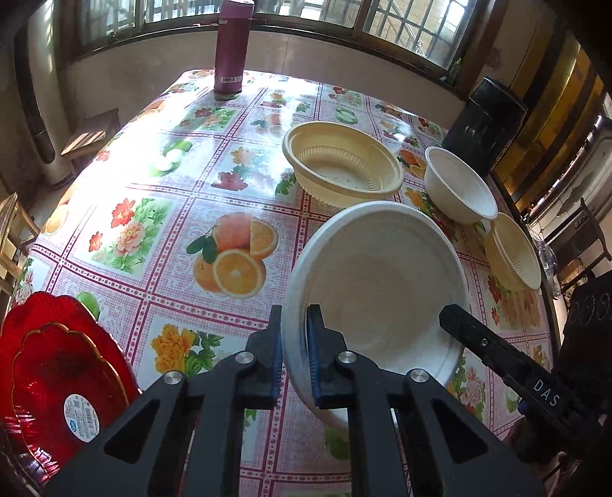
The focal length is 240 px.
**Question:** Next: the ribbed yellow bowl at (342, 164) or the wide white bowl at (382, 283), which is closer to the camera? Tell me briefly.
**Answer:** The nearer one is the wide white bowl.

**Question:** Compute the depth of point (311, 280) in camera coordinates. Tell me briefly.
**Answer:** 112 millimetres, roughly.

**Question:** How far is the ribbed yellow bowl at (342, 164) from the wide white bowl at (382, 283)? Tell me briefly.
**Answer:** Approximately 216 millimetres.

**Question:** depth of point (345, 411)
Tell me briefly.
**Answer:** Approximately 91 millimetres.

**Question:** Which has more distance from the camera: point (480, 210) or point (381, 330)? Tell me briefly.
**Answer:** That would be point (480, 210).

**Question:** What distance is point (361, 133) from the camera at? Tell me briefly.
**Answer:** 285 millimetres, roughly.

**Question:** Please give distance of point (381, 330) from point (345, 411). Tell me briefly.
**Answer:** I get 71 millimetres.

